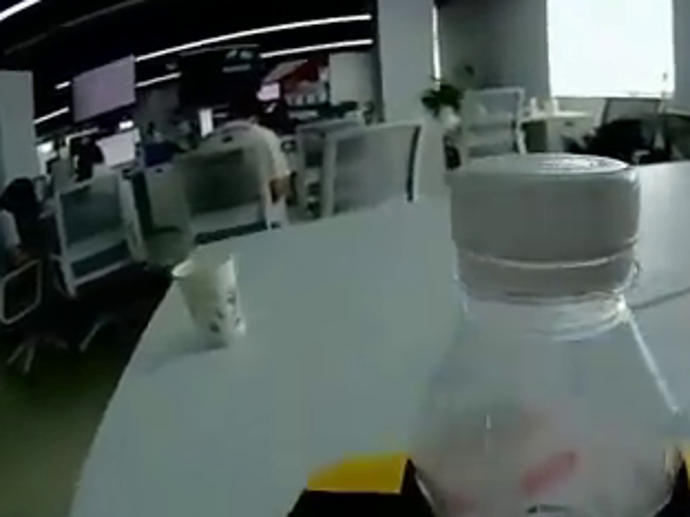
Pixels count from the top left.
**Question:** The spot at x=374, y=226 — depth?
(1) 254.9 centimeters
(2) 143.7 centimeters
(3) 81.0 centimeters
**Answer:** 3

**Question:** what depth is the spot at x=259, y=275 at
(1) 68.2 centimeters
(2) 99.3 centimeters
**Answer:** 1

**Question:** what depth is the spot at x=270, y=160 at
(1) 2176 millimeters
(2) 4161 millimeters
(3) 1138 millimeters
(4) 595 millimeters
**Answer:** 1

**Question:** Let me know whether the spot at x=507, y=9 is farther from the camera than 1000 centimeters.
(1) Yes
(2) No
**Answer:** 2

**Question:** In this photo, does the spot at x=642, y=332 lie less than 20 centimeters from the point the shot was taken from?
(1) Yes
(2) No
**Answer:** 2

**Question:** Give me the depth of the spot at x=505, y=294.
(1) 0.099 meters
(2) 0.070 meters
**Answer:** 2

